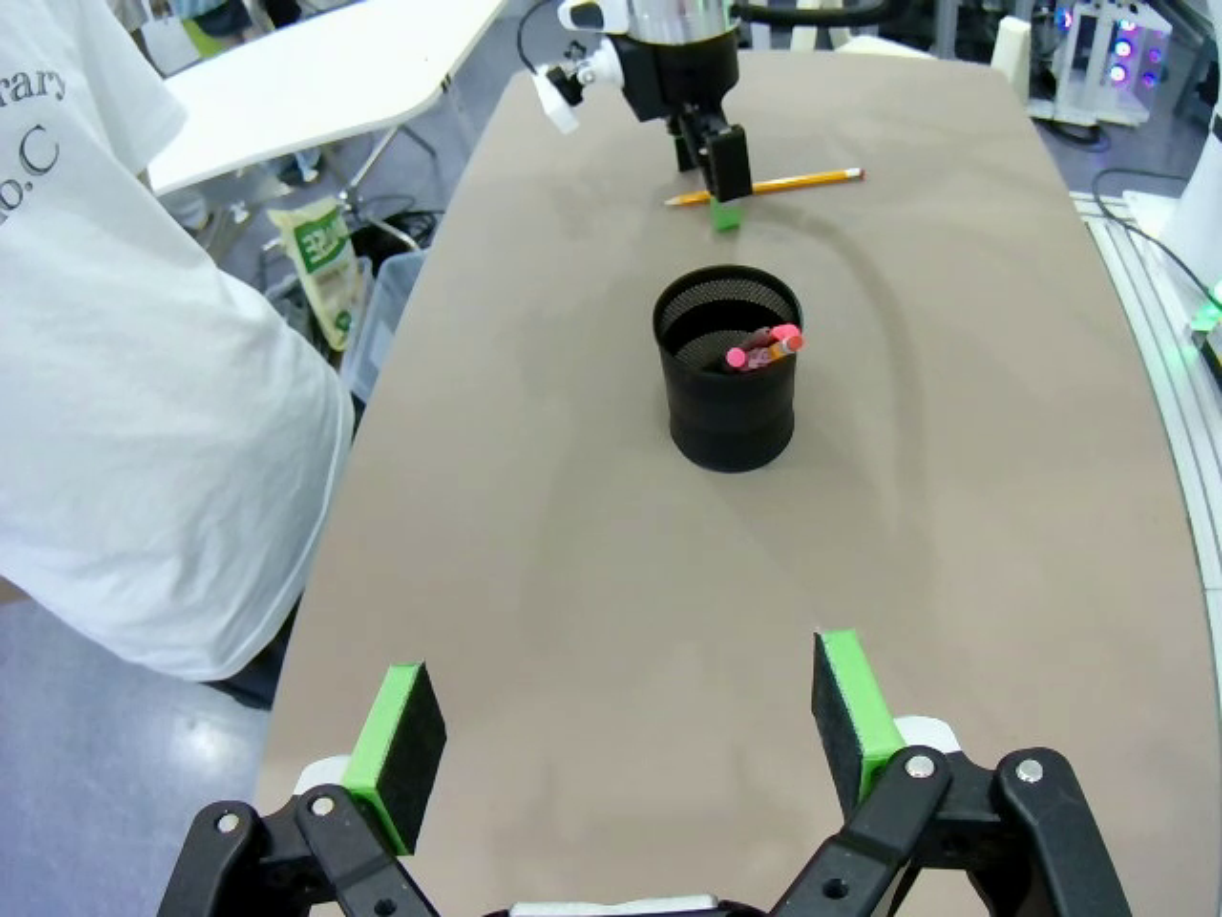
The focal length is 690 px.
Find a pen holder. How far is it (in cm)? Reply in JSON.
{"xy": [732, 419], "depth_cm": 38.7}
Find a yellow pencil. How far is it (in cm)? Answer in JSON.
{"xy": [774, 186], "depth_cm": 56.3}
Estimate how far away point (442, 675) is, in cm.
39.8
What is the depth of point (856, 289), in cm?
49.4
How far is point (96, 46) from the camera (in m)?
0.339
